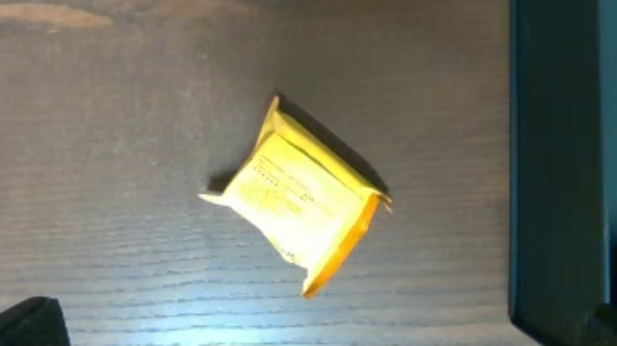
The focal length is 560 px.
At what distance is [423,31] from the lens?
0.278 metres

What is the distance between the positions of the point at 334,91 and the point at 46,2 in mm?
153

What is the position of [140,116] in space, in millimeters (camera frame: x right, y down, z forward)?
(-84, -28, 277)

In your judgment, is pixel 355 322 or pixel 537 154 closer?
pixel 537 154

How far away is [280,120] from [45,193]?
0.406ft

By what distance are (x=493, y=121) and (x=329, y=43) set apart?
0.092 m

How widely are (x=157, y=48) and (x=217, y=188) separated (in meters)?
0.077

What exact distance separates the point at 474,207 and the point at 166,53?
0.567ft

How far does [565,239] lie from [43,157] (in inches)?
9.58

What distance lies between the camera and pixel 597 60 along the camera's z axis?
0.199 meters

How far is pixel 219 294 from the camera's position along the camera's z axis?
0.904ft

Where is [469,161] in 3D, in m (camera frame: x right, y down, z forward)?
(0.081, -0.006, 0.277)

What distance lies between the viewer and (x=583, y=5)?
0.684 feet

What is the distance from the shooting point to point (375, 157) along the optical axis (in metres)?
0.277

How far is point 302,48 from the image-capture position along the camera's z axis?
27.7cm

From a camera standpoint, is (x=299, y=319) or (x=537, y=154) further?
(x=299, y=319)

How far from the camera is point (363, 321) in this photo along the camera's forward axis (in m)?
0.276

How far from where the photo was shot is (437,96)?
27.8cm

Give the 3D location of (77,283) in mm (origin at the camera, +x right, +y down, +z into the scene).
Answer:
(-113, 54, 275)

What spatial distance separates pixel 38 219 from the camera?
10.85 inches
